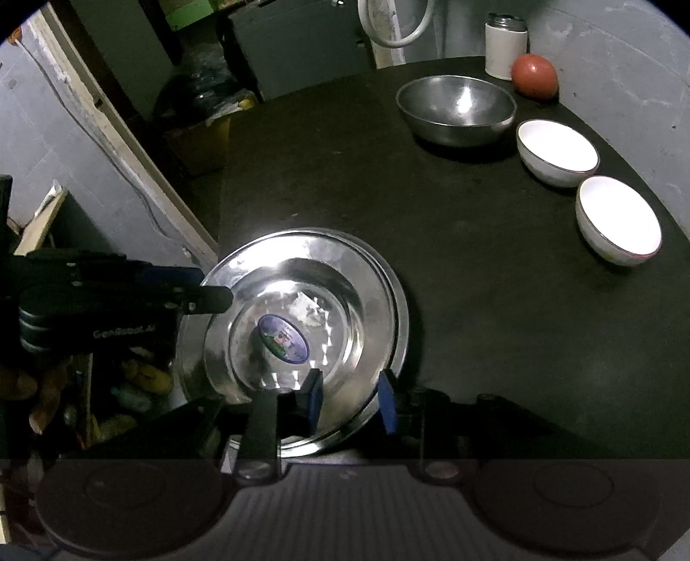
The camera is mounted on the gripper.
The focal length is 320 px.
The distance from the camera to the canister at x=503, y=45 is 0.33 m.
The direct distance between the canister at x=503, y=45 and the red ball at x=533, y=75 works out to 0.08 m.
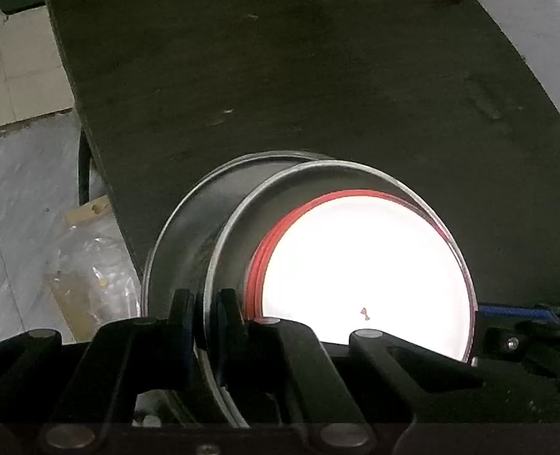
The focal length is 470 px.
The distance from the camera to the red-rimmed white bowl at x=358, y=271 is 0.17 m.
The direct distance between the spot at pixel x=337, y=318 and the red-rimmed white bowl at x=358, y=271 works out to 0.02 m.
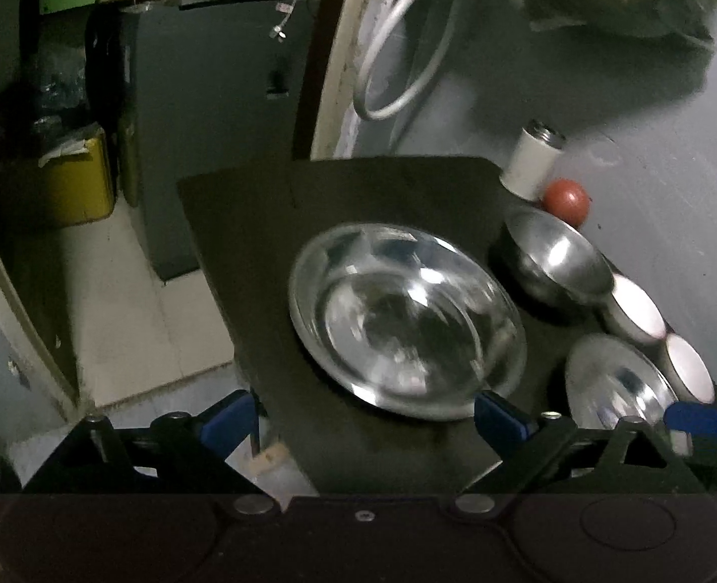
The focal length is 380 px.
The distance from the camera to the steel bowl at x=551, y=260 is 0.36 m.
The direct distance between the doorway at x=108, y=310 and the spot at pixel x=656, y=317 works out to 1.37 m.
